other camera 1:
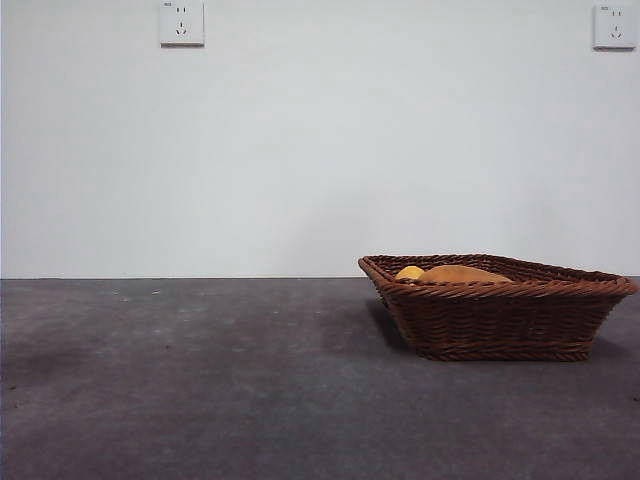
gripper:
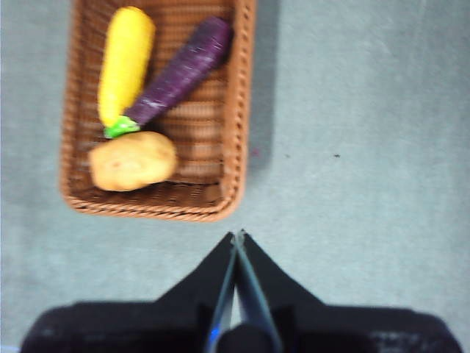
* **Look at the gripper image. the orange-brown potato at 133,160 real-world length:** 9.1 cm.
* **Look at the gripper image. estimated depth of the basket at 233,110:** 32.3 cm.
